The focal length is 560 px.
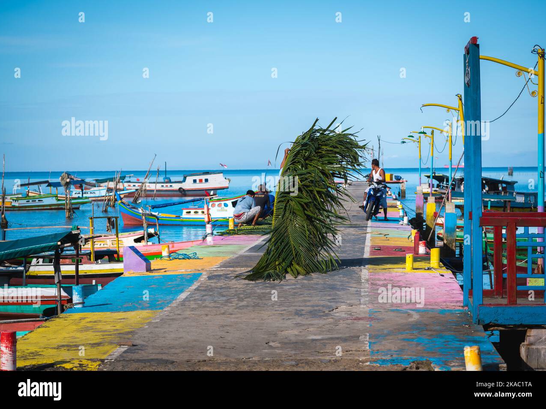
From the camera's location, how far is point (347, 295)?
9.48 metres

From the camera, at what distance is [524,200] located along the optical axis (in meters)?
39.1

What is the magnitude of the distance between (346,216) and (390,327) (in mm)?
15791

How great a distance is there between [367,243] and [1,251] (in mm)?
9657

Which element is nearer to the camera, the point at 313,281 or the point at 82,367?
the point at 82,367

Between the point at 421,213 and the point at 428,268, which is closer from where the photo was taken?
the point at 428,268

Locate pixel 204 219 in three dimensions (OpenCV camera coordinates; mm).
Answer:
(-5921, 1307, 47740)

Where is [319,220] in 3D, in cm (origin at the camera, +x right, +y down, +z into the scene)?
(93, 33, 1111)

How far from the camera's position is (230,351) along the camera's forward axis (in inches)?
263

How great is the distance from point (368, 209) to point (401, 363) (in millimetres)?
16194

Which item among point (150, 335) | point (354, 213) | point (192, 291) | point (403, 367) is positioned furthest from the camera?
point (354, 213)

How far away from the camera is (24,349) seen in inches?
276

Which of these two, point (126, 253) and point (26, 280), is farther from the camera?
point (26, 280)

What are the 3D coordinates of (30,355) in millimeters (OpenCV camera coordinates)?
(-2929, 1824, 6725)

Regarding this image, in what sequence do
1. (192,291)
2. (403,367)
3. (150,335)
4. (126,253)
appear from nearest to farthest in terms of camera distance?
(403,367) < (150,335) < (192,291) < (126,253)

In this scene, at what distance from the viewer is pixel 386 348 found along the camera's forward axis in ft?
21.8

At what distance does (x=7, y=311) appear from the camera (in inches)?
565

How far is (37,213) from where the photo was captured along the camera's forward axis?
76.9 metres

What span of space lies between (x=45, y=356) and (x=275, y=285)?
4.75 m

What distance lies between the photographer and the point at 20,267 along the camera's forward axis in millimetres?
19985

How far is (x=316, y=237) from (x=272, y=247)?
0.91 metres

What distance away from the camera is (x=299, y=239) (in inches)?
435

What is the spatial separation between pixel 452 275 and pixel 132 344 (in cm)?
663
